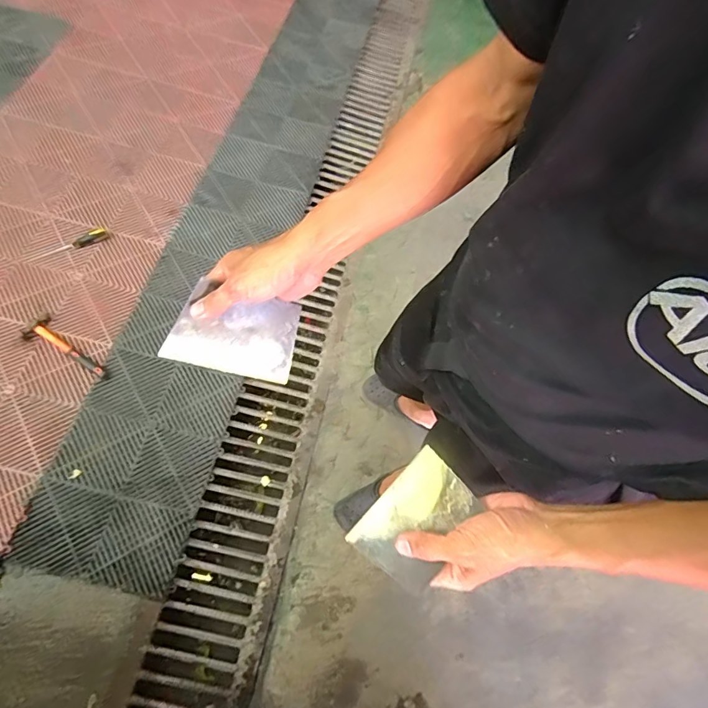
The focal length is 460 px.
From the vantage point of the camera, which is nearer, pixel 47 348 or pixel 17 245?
pixel 47 348

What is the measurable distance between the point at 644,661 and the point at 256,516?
1122mm

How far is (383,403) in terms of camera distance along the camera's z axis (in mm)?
1366

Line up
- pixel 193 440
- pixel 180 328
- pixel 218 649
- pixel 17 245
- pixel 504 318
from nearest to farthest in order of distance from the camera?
pixel 504 318 → pixel 180 328 → pixel 218 649 → pixel 193 440 → pixel 17 245

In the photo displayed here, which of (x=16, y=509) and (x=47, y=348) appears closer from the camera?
(x=16, y=509)

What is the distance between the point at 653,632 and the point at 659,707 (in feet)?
0.57

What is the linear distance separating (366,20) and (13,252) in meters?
2.01

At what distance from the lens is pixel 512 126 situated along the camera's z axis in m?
0.41

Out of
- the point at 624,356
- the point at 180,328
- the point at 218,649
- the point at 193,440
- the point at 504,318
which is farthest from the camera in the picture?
the point at 193,440

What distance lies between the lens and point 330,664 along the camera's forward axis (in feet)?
3.63

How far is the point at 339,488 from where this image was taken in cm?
129.9

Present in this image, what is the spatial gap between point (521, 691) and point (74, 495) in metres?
1.24

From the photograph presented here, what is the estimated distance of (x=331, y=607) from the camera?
116.5 cm

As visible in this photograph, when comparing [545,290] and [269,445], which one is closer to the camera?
[545,290]

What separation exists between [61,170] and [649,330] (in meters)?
2.03

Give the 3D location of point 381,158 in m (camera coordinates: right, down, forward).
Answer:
(0.026, -0.184, 0.432)

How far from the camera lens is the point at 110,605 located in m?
1.11

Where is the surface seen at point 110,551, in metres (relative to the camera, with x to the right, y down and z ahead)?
(-0.617, 0.500, 1.160)

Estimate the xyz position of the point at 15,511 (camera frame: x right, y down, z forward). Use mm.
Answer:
(-866, 403, 1172)

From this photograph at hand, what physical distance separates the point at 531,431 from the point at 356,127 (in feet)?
6.32

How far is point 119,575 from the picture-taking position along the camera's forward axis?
44.82 inches

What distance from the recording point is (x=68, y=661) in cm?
105.9

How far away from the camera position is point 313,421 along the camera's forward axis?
1.37m
